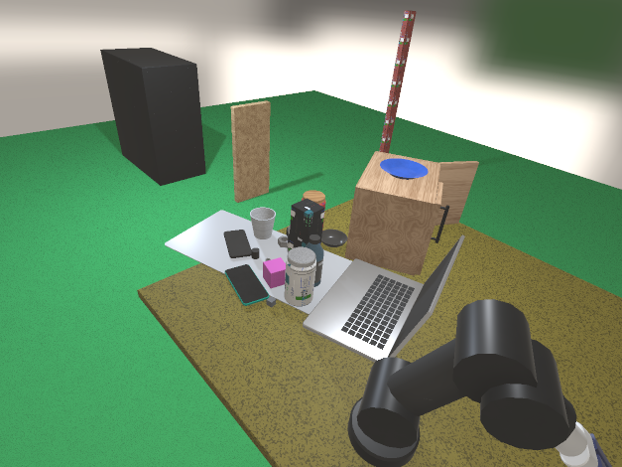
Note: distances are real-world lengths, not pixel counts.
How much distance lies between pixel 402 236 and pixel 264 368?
541mm

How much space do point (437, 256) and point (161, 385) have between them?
4.604 ft

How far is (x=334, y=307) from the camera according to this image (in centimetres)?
101.3

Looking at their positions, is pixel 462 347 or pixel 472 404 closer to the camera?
pixel 462 347

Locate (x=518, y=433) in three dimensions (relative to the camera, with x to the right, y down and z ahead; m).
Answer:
(0.278, 0.268, 0.510)

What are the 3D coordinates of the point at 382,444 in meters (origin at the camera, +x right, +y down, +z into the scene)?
(0.130, 0.385, 0.693)

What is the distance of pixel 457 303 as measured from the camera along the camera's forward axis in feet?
3.54

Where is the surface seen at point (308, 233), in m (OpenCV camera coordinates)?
(-0.008, -0.001, 1.067)

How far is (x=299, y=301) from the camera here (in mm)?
1001

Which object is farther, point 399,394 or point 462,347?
point 399,394

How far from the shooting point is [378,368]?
0.70m

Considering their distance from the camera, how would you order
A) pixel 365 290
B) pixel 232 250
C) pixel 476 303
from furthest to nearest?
pixel 232 250 → pixel 365 290 → pixel 476 303

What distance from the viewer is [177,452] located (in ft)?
5.08

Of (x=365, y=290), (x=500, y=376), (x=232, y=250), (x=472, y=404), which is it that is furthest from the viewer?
(x=232, y=250)

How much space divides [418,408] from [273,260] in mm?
585

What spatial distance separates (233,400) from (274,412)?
3.47 inches

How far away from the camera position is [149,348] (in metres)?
1.97

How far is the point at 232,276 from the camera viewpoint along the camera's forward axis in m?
1.09

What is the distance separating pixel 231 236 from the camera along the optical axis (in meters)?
1.25

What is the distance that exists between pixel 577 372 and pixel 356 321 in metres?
0.53

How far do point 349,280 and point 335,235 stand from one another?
23.6 cm

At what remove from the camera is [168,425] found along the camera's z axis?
163.6cm

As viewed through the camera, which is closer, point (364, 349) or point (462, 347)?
point (462, 347)
